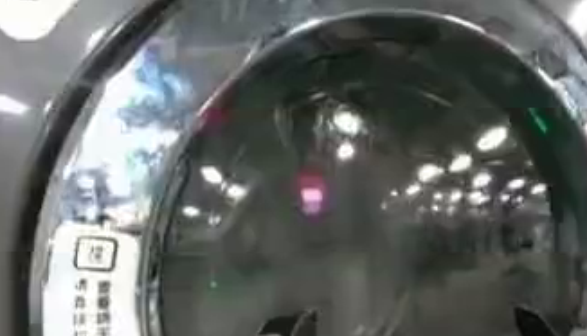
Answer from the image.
> Where in the image do you see a door, and how far from the camera (in centimetres)?
(359, 209), 52.3 cm
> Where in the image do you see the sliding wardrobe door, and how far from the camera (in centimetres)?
No sliding wardrobe door visible.
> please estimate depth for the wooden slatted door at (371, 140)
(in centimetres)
Not in this picture.
